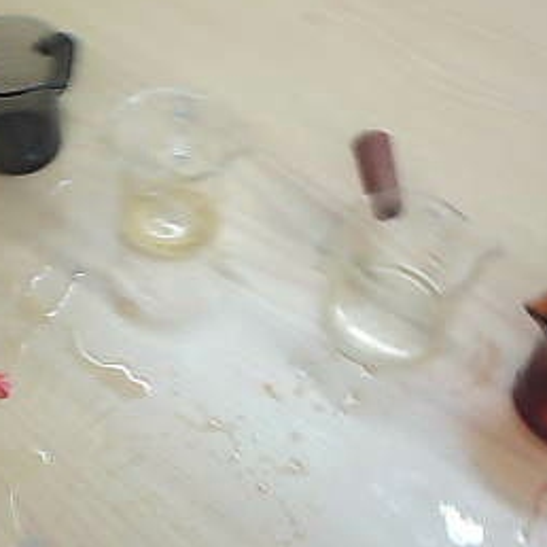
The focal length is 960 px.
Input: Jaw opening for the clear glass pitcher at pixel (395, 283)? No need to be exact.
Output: Roughly 7 centimeters
